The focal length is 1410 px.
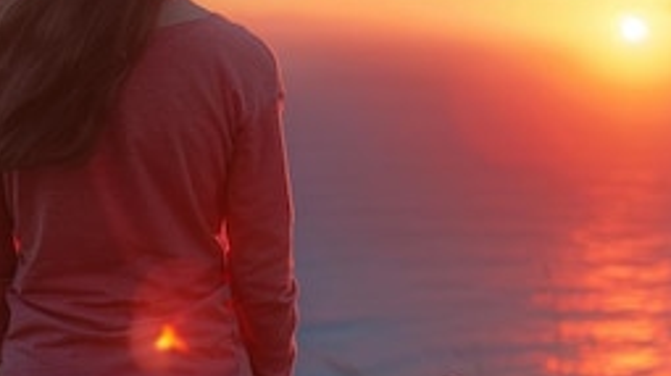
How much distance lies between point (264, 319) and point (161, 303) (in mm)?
284

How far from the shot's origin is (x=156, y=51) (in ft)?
12.6

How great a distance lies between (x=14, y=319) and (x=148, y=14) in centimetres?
99

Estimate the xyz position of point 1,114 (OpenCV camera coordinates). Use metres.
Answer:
(-0.89, -0.20, 3.85)

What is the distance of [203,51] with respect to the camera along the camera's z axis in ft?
12.6

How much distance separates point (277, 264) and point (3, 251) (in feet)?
2.98

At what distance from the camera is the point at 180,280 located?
155 inches

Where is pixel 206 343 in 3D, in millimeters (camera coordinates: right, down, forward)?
(-351, 426, 3916)

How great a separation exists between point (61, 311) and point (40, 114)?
0.56m

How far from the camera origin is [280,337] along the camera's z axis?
400 cm

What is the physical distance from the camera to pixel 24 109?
12.5ft

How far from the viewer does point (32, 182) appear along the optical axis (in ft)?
13.1

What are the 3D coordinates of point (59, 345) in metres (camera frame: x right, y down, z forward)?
(-0.76, 0.43, 3.97)

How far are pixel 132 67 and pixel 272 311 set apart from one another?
770mm

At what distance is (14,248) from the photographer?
4328 mm

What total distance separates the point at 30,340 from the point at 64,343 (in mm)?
142

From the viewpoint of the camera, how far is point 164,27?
3.87 meters

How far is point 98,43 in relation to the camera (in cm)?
379
